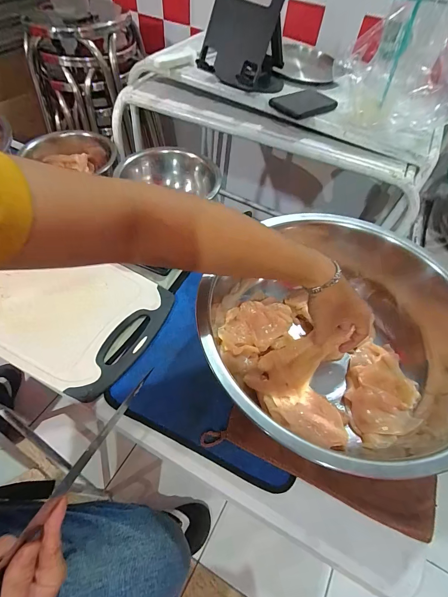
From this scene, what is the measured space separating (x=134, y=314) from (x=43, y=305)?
0.152 metres

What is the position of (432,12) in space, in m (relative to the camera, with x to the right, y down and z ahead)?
(0.316, -0.426, 0.516)

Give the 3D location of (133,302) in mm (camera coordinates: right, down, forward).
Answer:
(-155, 15, 497)

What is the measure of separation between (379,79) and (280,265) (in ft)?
1.644

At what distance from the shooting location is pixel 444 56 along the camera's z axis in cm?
55.6

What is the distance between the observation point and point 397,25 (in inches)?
21.08

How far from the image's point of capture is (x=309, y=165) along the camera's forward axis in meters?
1.109

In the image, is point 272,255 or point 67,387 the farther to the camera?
point 67,387

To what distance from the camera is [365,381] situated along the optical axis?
1.391 feet

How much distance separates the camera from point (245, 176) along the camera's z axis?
1.228 meters

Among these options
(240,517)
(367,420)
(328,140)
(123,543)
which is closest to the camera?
(123,543)

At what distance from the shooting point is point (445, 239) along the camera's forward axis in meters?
0.751

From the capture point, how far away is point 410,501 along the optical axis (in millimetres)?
347

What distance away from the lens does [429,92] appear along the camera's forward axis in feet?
1.904

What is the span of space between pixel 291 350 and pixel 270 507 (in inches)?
8.42

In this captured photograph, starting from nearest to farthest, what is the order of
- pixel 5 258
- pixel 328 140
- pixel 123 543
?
pixel 5 258, pixel 123 543, pixel 328 140

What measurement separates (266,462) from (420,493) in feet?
0.637

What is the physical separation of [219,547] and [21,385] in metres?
0.749

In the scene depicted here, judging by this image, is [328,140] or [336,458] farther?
[328,140]

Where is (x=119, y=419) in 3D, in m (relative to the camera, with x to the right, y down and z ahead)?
(-0.143, 0.170, 0.381)

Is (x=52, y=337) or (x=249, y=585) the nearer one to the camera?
(x=52, y=337)

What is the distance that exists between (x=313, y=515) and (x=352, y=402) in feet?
0.519

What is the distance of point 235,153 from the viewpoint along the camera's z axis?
3.805 ft
